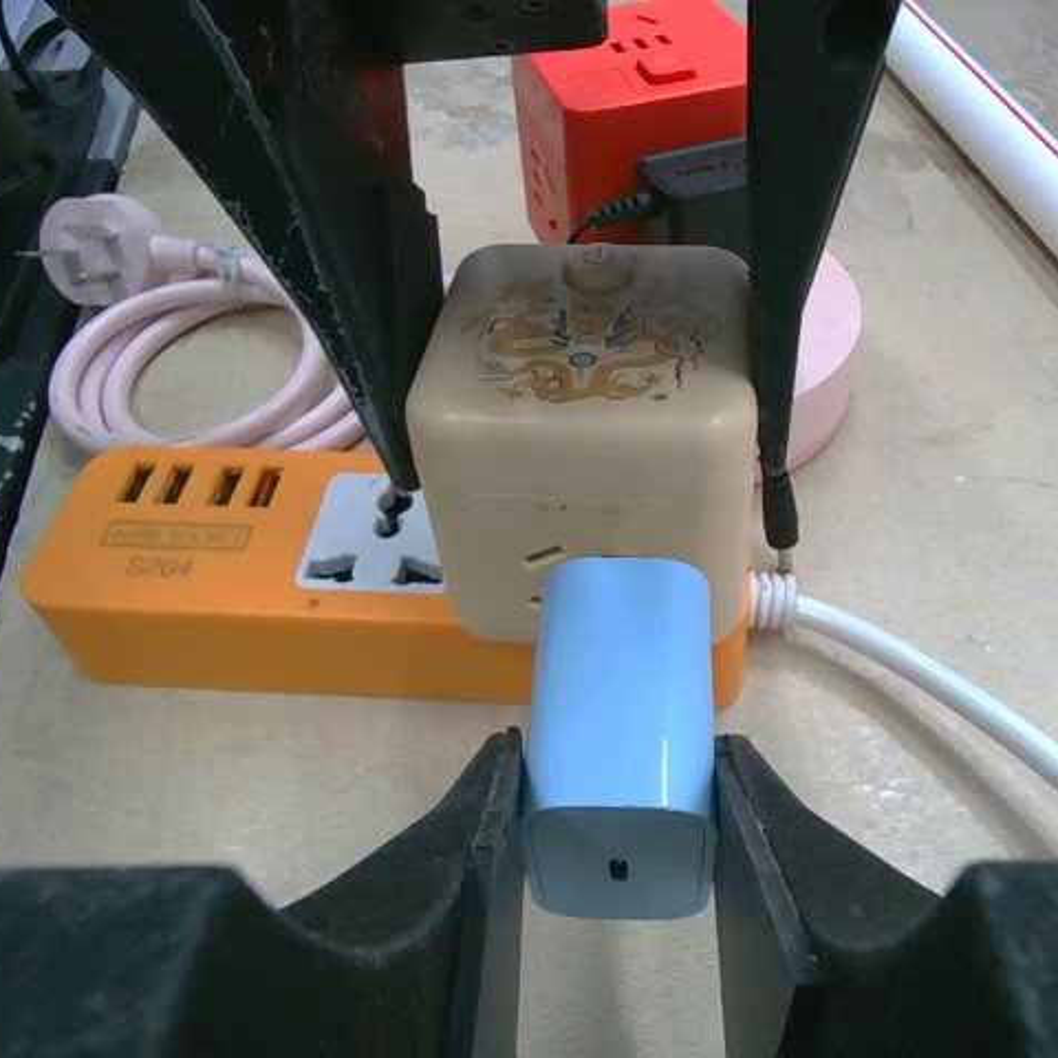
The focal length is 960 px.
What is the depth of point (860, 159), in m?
0.379
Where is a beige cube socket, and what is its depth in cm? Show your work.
Pixel: (583, 395)
Edges: (413, 443), (754, 443)
Apparent size = 754 - 413 = 341 px
Physical size ≈ 5.3 cm
Distance = focal length * physical size / apparent size = 960 * 5.3 / 341 = 14.9 cm
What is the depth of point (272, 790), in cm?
20.6
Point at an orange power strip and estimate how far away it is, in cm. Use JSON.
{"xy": [175, 589], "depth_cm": 20.3}
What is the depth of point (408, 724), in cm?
21.6
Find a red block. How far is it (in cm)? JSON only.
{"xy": [635, 98], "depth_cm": 22.4}
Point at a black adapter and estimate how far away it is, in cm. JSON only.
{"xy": [693, 177], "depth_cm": 21.9}
